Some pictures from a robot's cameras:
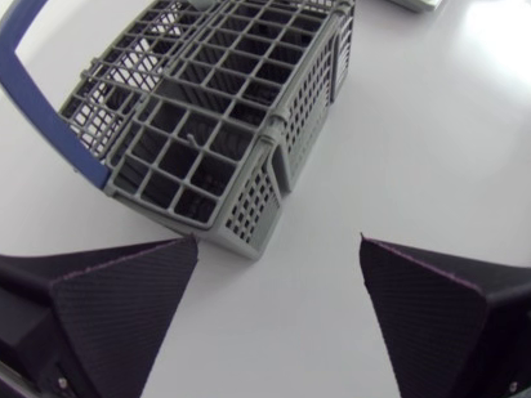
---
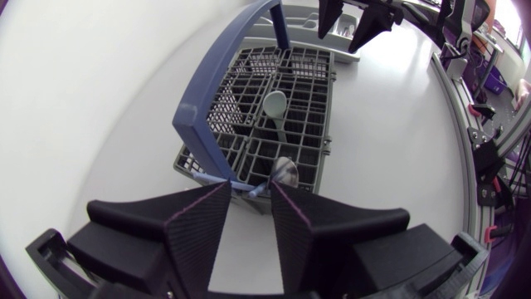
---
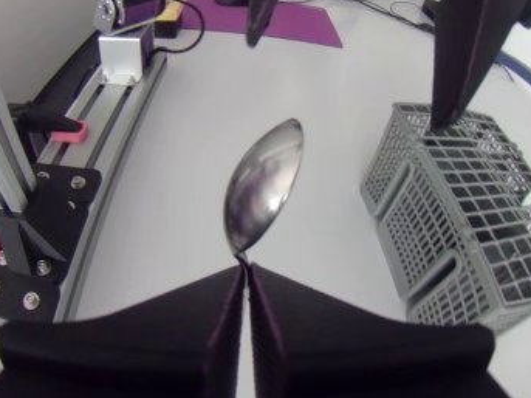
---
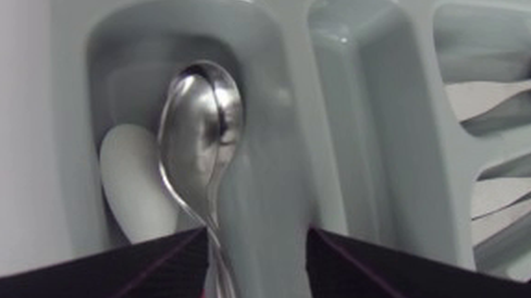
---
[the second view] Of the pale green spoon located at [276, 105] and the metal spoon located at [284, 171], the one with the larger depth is the pale green spoon.
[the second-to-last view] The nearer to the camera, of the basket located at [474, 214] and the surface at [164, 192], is the basket located at [474, 214].
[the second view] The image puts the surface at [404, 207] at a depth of 20.4 centimetres.
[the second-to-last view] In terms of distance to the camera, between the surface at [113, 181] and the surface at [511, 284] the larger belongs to the surface at [113, 181].
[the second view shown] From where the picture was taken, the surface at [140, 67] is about 52.2 centimetres away.
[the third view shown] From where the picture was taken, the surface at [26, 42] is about 128.3 centimetres away.
